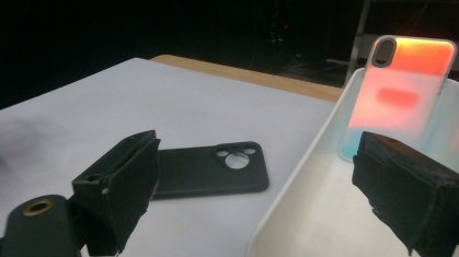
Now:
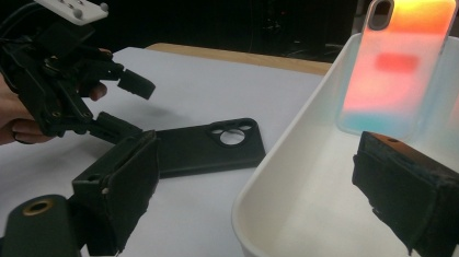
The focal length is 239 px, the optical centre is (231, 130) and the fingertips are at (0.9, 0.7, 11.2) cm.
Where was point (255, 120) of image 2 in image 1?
[260, 145]
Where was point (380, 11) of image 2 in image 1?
[383, 50]
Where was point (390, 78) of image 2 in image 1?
[391, 111]
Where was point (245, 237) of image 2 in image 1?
out of view
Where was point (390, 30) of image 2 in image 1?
[392, 68]
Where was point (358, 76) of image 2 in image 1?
[361, 108]
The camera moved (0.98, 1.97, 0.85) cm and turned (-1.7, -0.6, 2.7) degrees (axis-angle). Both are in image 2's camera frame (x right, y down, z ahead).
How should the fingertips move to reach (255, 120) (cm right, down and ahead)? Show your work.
Same point in image 1: (260, 145)
Lens distortion: small
With the camera's turn undone = (260, 145) rotated by (1.7, 0.6, -2.7) degrees = (263, 136)
Shift in y = 136 - 120 = 16 px
Pixels from centre = 136 - 130 = 6 px
Depth = (focal length * move down - pixels from centre * move ahead) / shift = (239 * 1.97 - 6 * 0.85) / 16 = (470.83 - 5.1) / 16 = 465.73 / 16 = 29.1 cm
Right of the camera = (x - centre x) * depth / focal length = (255 - 231) * 29.1 / 239 = 2.9 cm
Down from the camera = (y - centre y) * depth / focal length = (120 - 130) * 29.1 / 239 = -1.2 cm
Offset = (right, down, depth) - fingertips = (2.9, -1.2, 29.1) - (0.9, 0.7, 11.2) = (2.0, -1.9, 17.9) cm
Between the fingers? no
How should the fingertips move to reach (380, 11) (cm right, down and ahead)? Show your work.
Same point in image 1: (383, 50)
Lens distortion: small
With the camera's turn undone = (383, 50) rotated by (1.7, 0.6, -2.7) degrees = (384, 34)
Shift in y = 34 - 11 = 23 px
Pixels from centre = 34 - 130 = -96 px
Depth = (focal length * move down - pixels from centre * move ahead) / shift = (239 * 1.97 - (-96) * 0.85) / 23 = (470.83 - (-81.6)) / 23 = 552.43 / 23 = 24.0 cm
Right of the camera: about 15.1 cm
Down from the camera: about -12.1 cm
Offset = (right, down, depth) - fingertips = (15.1, -12.1, 24.0) - (0.9, 0.7, 11.2) = (14.2, -12.8, 12.8) cm
Between the fingers? no
